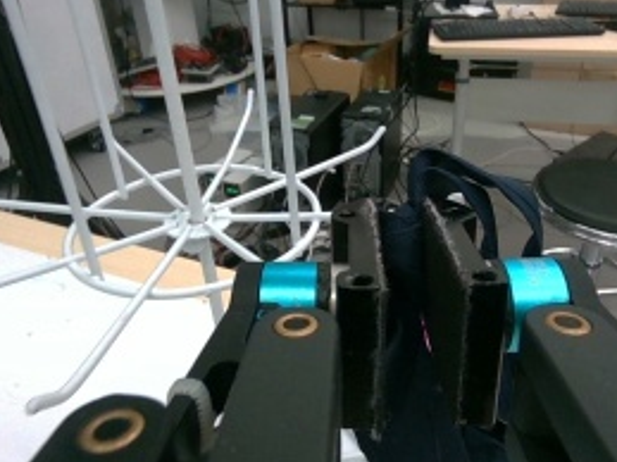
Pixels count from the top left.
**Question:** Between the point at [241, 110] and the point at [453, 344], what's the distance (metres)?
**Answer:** 2.807 metres

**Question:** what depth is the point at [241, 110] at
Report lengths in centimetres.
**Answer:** 278.5 centimetres

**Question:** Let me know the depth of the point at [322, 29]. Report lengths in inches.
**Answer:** 124.3 inches

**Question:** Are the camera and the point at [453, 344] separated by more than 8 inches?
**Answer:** no

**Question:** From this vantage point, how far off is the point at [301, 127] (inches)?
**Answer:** 63.5 inches

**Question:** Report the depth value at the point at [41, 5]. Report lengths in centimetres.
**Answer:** 212.6 centimetres

